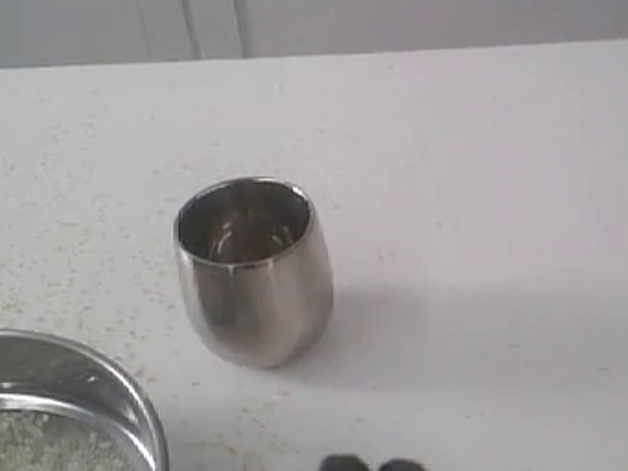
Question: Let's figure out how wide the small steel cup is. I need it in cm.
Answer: 6.9 centimeters

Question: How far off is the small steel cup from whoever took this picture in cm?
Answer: 40.7 centimeters

